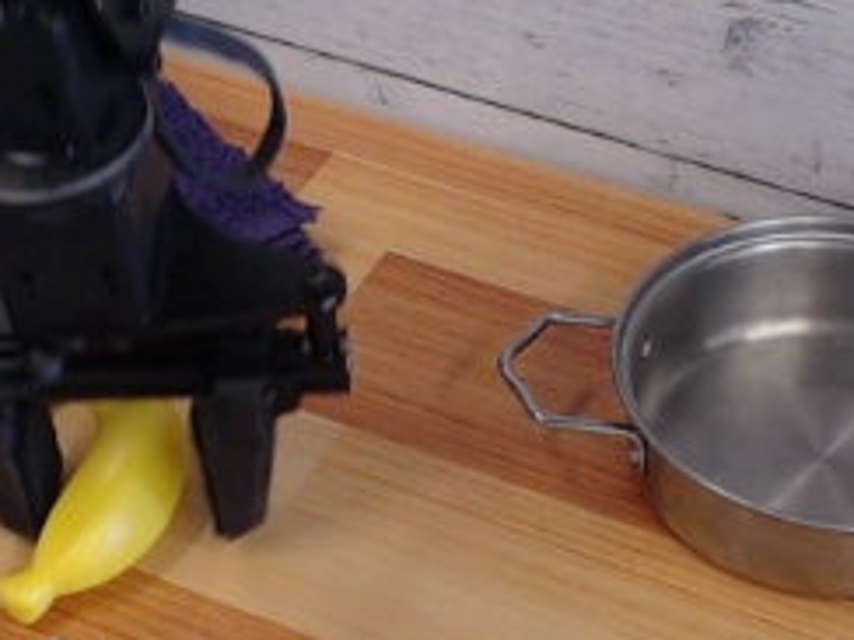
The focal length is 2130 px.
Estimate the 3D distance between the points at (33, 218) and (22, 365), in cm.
5.1
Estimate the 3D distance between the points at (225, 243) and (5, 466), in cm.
6.8
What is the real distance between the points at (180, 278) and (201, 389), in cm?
2.3
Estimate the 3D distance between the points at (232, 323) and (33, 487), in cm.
7.0
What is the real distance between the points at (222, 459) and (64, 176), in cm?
8.3
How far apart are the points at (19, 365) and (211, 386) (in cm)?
4.2
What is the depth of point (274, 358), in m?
0.433
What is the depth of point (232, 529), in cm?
46.2
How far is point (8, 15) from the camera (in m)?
0.357
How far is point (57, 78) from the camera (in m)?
0.366
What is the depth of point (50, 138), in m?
0.377
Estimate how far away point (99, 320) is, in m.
0.414
